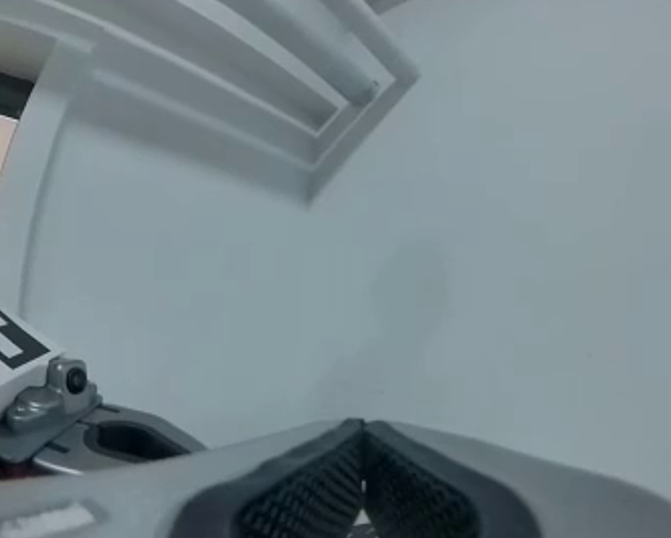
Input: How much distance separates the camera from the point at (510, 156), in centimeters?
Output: 79.6 centimeters
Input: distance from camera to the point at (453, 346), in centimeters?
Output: 83.1 centimeters
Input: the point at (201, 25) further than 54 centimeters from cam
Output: yes
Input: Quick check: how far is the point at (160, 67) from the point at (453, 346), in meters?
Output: 1.354 meters
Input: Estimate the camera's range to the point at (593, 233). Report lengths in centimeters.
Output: 62.0 centimeters
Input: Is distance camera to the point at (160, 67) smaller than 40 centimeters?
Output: no
